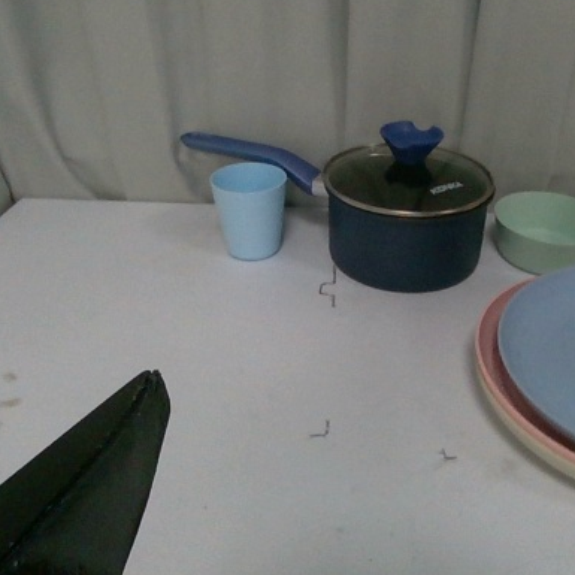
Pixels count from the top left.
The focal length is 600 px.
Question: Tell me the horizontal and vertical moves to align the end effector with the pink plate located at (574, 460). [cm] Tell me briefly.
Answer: I'd say 13.4 cm right and 22.4 cm down.

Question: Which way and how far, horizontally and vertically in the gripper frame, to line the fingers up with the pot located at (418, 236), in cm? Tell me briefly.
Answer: The gripper should go 6.0 cm right and 18.8 cm down.

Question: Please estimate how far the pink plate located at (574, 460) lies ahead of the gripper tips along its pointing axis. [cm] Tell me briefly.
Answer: 17.4 cm or so.

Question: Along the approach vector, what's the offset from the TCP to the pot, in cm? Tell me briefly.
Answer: The pot: 39.6 cm.

